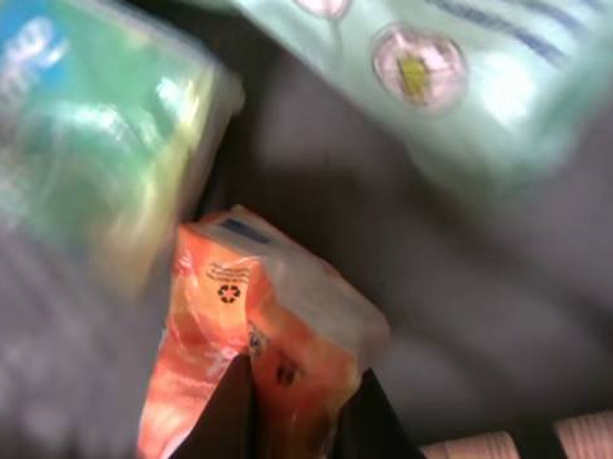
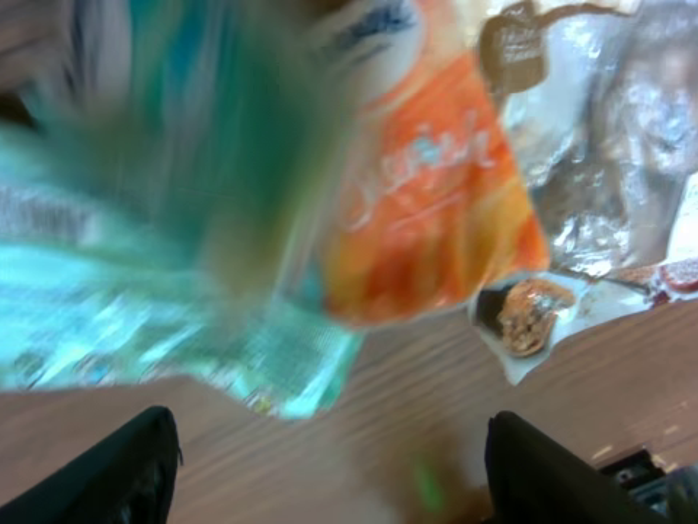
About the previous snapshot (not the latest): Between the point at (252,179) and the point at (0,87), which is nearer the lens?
point at (0,87)

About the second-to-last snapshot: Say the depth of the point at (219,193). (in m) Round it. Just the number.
0.11

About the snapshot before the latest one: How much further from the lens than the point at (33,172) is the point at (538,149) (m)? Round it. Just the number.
0.02

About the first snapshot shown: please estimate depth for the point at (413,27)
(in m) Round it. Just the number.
0.09

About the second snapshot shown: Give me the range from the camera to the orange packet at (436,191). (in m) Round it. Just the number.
0.11

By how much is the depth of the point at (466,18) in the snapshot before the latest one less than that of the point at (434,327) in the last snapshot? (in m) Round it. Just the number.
0.11

